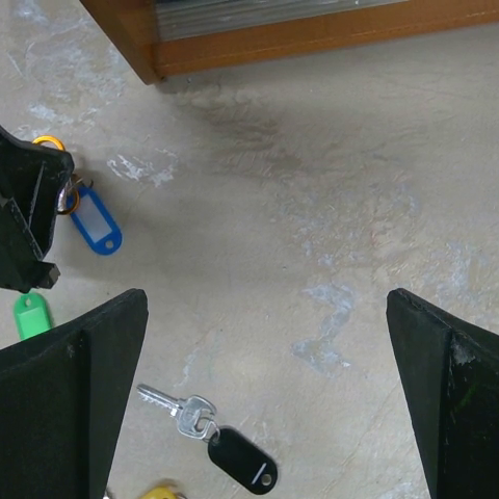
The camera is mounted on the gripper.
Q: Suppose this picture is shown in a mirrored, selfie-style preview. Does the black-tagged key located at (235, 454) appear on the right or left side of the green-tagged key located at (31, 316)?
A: Left
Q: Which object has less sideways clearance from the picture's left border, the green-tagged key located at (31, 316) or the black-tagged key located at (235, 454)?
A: The green-tagged key
